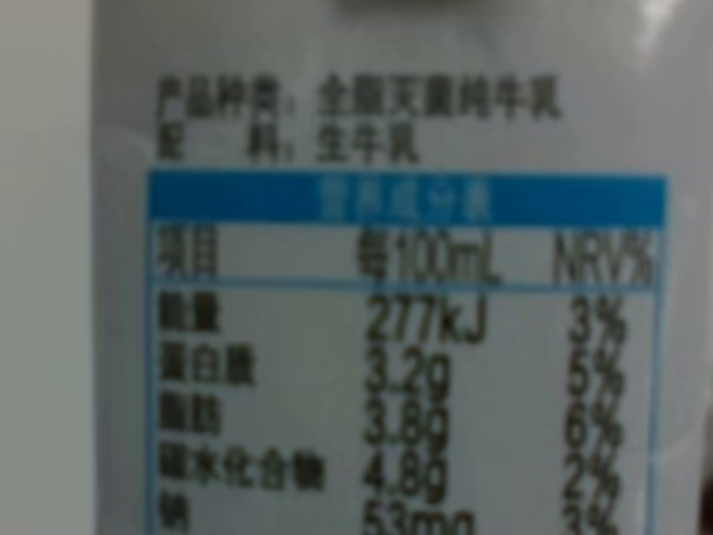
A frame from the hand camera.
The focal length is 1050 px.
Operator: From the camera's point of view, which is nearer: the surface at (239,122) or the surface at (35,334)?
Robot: the surface at (239,122)
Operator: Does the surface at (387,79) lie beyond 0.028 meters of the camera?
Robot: yes
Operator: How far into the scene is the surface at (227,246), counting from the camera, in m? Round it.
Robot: 0.07 meters
